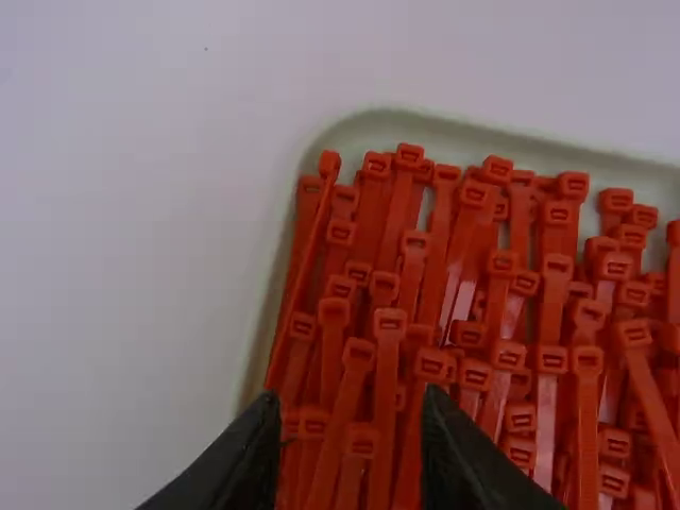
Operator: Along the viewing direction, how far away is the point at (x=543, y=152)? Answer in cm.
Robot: About 14.6cm.
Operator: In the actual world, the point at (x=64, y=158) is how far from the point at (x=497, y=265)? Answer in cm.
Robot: About 15.9cm.
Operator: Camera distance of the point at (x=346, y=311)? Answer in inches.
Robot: About 4.9in.
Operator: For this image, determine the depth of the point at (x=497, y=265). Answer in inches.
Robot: About 5.2in.
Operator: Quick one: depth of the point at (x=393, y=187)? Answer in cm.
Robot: About 14.2cm.
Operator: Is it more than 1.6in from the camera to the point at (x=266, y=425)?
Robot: Yes.
